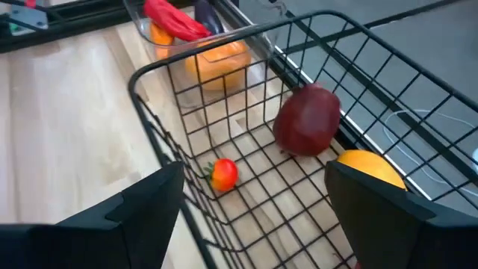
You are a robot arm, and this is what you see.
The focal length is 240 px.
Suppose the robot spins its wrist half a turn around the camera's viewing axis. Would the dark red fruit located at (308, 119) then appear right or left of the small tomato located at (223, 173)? Left.
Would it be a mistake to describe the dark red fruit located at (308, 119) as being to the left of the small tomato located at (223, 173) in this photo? Yes.
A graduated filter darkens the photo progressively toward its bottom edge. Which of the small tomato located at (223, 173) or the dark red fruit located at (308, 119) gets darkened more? The small tomato.
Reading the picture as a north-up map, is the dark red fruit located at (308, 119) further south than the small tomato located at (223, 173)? No.
